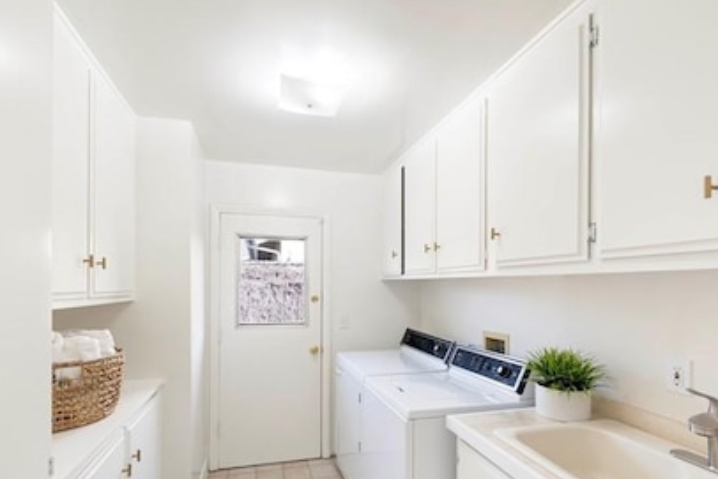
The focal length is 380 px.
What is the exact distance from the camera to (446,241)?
2074 millimetres

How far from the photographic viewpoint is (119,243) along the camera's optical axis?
1850 mm

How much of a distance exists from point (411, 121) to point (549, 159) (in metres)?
0.98

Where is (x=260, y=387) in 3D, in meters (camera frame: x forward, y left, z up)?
(2.79, 0.77, -1.17)

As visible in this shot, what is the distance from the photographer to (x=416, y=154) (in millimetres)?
2521

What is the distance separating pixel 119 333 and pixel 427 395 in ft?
5.56

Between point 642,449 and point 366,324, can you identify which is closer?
point 642,449

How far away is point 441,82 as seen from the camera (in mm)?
1862

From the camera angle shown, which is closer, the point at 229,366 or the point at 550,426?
the point at 550,426

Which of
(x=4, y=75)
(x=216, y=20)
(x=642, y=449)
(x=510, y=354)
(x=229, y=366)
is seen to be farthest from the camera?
(x=229, y=366)

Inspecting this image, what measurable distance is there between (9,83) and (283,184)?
2218 millimetres

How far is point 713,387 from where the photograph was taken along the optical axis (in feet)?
3.87

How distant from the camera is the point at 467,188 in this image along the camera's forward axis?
75.3 inches

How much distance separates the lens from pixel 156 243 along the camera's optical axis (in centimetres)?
214

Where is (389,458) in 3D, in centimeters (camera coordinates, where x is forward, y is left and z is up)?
(160, -14, -100)

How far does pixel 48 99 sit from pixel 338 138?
65.5 inches

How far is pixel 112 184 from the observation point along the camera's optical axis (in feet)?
5.95

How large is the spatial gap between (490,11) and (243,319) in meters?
2.38

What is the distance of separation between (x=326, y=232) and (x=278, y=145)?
769mm

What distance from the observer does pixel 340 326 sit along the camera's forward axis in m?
3.02

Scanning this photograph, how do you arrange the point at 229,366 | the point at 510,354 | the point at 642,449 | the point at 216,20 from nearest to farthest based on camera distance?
1. the point at 642,449
2. the point at 216,20
3. the point at 510,354
4. the point at 229,366

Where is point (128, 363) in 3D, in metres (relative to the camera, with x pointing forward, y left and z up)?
(1.99, 1.30, -0.70)

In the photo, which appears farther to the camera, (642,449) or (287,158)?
(287,158)
